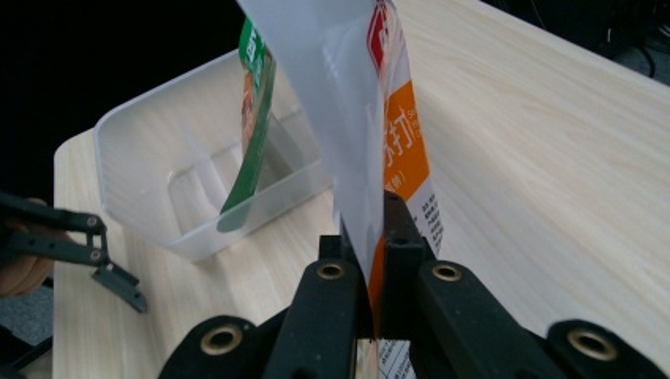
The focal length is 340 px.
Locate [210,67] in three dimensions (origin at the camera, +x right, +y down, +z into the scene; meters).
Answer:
(-0.120, -0.119, 0.332)

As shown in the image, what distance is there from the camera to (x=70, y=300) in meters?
0.313

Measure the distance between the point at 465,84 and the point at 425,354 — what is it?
37.1cm

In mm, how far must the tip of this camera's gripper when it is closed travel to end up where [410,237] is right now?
36

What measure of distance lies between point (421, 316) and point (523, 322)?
0.207 meters

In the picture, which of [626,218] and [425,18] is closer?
[626,218]

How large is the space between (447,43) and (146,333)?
45.4 cm

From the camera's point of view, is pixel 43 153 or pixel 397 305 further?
pixel 43 153

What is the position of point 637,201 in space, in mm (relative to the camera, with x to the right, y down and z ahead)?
(238, 9, 268)

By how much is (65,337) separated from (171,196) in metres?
0.150

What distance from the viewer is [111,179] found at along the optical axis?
27.7cm

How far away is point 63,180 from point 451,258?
45.0cm

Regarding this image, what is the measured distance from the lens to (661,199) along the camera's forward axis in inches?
10.43

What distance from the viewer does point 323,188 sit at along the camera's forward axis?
0.328m

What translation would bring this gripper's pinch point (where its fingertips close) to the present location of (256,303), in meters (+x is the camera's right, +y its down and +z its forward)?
(-0.072, 0.087, 0.167)

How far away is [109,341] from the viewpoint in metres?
0.283

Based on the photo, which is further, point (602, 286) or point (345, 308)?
point (602, 286)

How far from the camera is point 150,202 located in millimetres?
333

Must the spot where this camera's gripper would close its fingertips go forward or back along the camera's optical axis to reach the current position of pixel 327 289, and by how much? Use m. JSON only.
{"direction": "back", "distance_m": 0.046}

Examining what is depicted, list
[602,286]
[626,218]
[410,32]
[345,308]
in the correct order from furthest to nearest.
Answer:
[410,32]
[626,218]
[602,286]
[345,308]

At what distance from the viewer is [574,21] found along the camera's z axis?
1.158m

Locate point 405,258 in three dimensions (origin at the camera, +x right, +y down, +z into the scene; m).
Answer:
(0.015, 0.015, 0.074)

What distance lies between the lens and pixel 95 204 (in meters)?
0.382

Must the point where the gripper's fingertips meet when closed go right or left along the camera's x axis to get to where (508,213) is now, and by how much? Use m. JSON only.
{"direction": "right", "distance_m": 0.134}

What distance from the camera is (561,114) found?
33.3cm

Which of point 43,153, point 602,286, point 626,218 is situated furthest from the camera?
point 43,153
